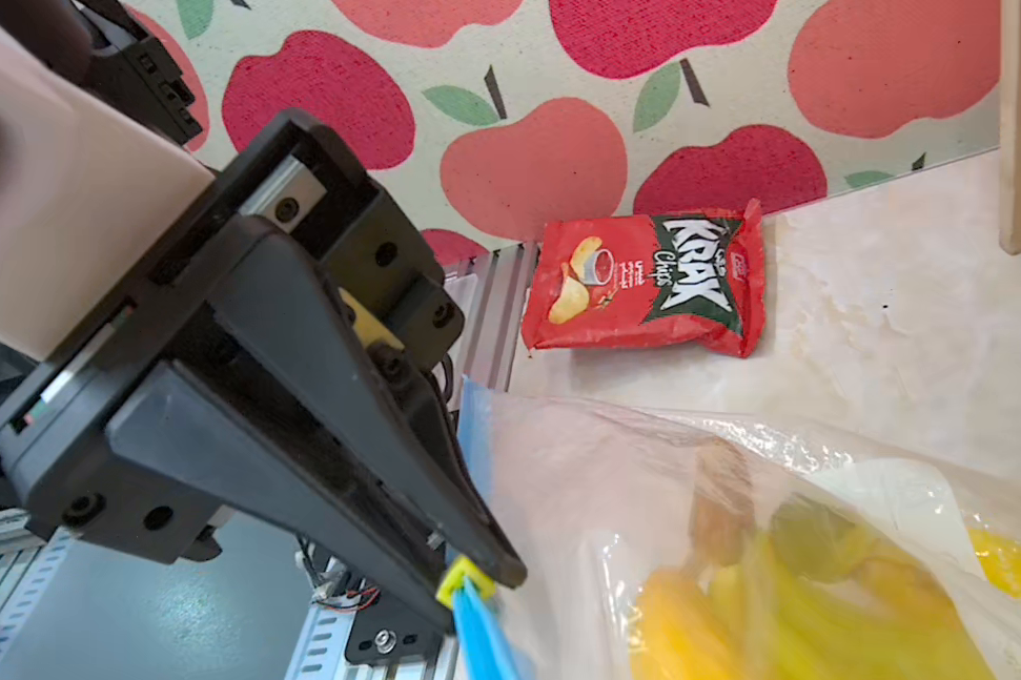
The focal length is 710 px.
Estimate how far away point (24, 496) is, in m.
0.128
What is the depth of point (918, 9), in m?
0.557
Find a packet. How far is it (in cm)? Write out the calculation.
Location: (639, 277)
Edges: (538, 273), (765, 279)
Size in pixels = √((765 - 538)² + (279 - 273)²) = 227 px
Actual size ≈ 18.6 cm
Depth = focal length · actual size / size in pixels = 710 · 18.6 / 227 = 58.2 cm
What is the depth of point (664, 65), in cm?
60.0
